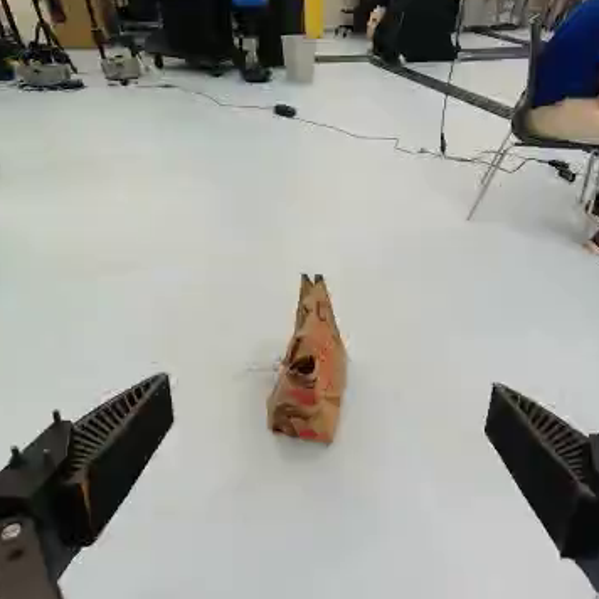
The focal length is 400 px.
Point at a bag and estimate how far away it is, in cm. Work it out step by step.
Pixel: (307, 397)
Opposite edges: (297, 436), (328, 291)
Span in the image = sqrt((328 - 297)**2 + (436 - 291)**2) = 148 px
Physical span ~ 39.9 cm
Depth = focal length * physical span / span in the image = 400 * 39.9 / 148 = 107.8 cm
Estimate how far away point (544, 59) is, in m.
1.686
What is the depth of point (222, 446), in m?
1.080
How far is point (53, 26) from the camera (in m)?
5.166
